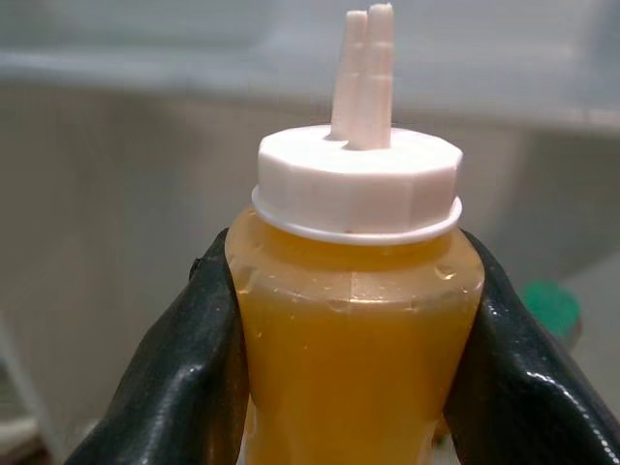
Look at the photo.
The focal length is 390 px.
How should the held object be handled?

Keep upright, grip gently

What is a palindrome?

A palindrome is a word or phrase that reads the same forwards and backwards.

is the spot at pixel (301,366) closer than 4 inches to the camera
(Y/N)

Y

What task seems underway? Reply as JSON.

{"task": "gripping a squeeze bottle"}

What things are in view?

squeeze bottle, dark gripper fingers, green round object, pale shelf

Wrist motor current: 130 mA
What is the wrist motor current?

The wrist motor current is 130 mA.

The spot at pixel (297,350) is how far from the camera (inches)?

2.4

